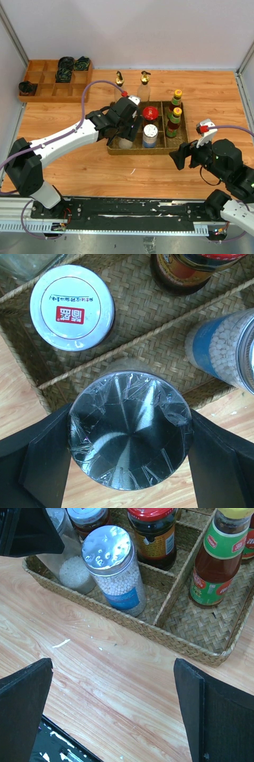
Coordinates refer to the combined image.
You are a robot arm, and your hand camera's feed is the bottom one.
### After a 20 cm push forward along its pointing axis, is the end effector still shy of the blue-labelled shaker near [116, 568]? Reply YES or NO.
NO

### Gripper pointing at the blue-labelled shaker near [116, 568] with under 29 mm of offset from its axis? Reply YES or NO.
YES

